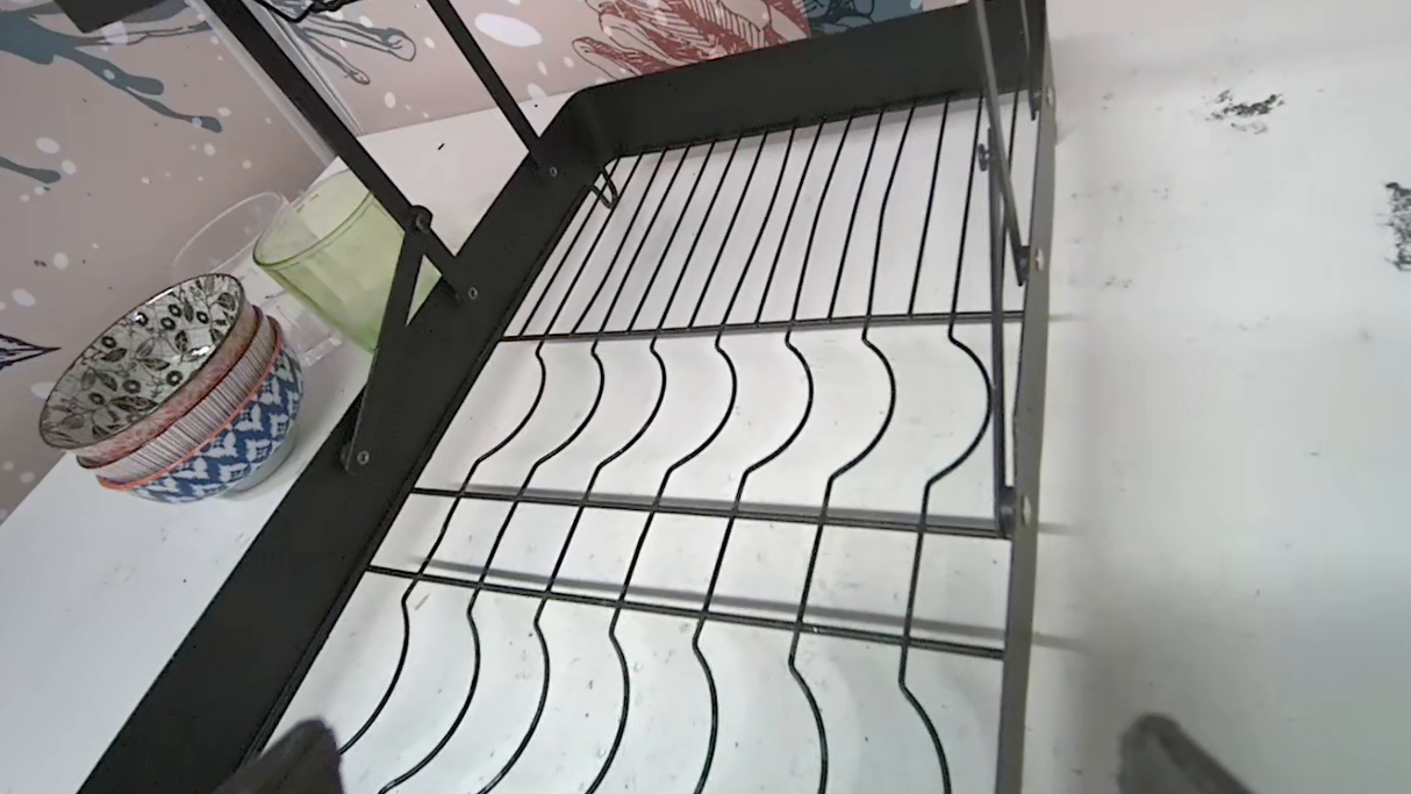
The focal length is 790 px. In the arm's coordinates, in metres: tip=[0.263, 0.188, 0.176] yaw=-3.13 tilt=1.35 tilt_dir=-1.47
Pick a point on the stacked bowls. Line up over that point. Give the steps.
Stacked bowls: pixel (186, 398)
Where the gripper would land: below the picture
Gap right in the picture ≈ -0.327 m
Gap up in the picture ≈ 0.241 m
Picture right, in the arm's axes = (cos(yaw), sin(yaw)) = (cos(-3.13), sin(-3.13)) = (-1.000, -0.012)
Picture up, in the arm's axes = (-sin(yaw), cos(yaw)) = (0.012, -1.000)
Move = gap right · picture right + gap up · picture up = -0.327 · (-1.000, -0.012) + 0.241 · (0.012, -1.000) = (0.330, -0.237) m
New position = tip + move = (0.263, 0.188) + (0.330, -0.237) = (0.593, -0.049) m
Length of the move = √(0.330² + (-0.237)²) = 0.406 m
Already lined up (within 0.02 m)? 0.406 ≥ 0.02, so no
